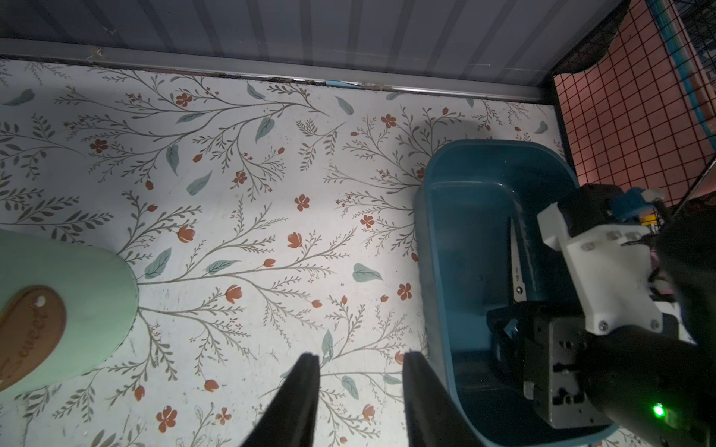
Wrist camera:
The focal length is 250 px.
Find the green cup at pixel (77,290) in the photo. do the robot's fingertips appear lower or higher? lower
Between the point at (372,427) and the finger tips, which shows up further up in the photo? the finger tips
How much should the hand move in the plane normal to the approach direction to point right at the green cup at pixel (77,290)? left: 19.7 cm, down: 3.1 cm
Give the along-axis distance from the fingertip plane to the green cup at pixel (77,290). 7.5 cm
